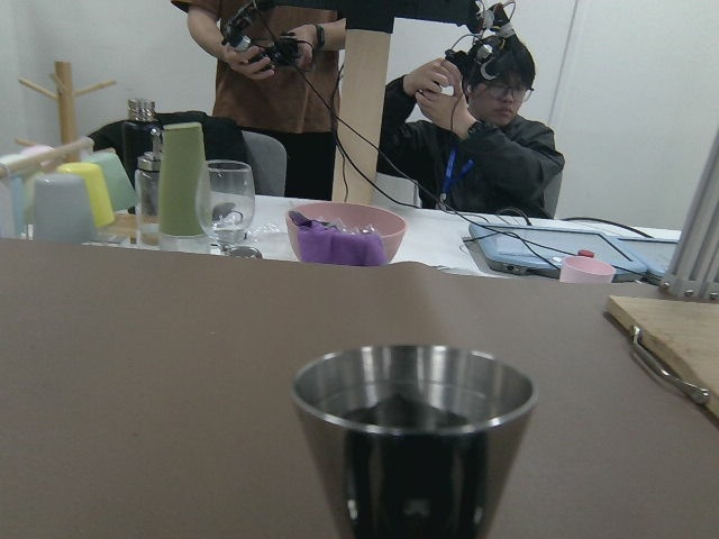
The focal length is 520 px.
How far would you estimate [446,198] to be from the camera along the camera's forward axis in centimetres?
149.5

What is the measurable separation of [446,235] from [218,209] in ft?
2.012

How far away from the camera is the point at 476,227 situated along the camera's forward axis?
3.634 feet

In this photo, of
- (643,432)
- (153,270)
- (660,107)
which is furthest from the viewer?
(660,107)

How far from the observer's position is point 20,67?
2.256m

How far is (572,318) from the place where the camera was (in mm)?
556

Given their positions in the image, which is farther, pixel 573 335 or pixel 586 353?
pixel 573 335

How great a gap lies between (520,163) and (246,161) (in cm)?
69.8

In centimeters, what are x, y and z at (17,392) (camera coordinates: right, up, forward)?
(-23.5, -8.2, 35.7)

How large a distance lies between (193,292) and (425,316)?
0.766ft

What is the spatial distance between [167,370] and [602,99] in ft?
8.612

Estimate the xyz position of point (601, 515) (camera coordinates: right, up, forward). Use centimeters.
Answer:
(14.2, -14.3, 30.6)

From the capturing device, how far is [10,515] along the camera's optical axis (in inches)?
10.49

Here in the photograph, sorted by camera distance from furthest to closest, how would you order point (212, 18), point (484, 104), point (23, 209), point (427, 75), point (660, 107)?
point (660, 107) > point (212, 18) > point (484, 104) > point (427, 75) > point (23, 209)

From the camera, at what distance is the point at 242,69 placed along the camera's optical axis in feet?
4.423

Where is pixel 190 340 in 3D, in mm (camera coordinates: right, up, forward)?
(-143, -58, 441)

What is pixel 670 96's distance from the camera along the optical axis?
2.494m

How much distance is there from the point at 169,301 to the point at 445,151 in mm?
1145

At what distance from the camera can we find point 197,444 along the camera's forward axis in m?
0.329

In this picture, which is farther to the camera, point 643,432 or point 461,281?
point 461,281

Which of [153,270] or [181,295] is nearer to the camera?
[181,295]

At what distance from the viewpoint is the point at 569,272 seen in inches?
30.74

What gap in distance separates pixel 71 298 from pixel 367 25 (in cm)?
84.9
